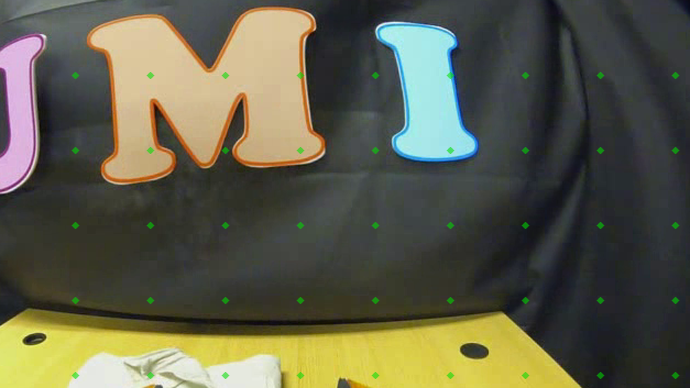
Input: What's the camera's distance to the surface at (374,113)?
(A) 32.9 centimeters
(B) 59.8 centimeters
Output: (B)
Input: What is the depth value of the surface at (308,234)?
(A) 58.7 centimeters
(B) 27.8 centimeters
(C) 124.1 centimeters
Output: (A)
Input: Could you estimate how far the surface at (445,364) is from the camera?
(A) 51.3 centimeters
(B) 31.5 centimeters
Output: (A)
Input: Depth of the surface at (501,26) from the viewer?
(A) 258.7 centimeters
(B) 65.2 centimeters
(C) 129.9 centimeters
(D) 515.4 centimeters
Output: (B)
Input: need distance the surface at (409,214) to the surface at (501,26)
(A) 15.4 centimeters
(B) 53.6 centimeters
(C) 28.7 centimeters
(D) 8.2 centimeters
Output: (B)
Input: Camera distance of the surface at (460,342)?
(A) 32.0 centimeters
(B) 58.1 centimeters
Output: (B)
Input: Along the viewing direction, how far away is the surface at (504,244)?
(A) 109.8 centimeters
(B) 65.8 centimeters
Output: (B)
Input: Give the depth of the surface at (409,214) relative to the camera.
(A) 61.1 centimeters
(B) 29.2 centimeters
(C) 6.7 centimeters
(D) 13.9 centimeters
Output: (A)
